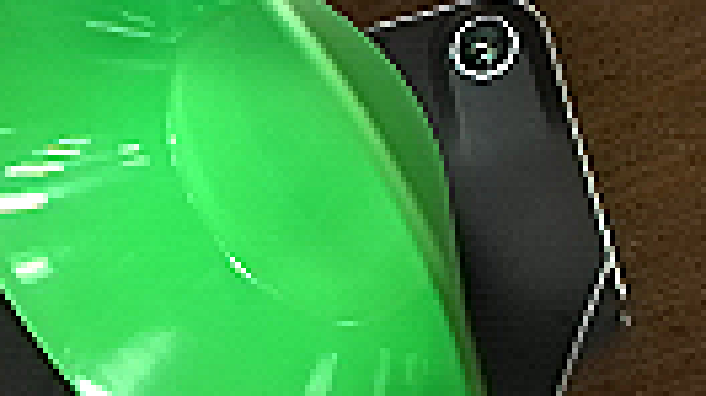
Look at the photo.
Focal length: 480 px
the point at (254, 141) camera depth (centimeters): 17.7
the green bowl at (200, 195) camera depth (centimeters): 19.8
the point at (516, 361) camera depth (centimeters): 41.1
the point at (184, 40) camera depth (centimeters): 17.6
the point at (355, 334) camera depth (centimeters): 17.6
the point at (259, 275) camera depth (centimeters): 19.8
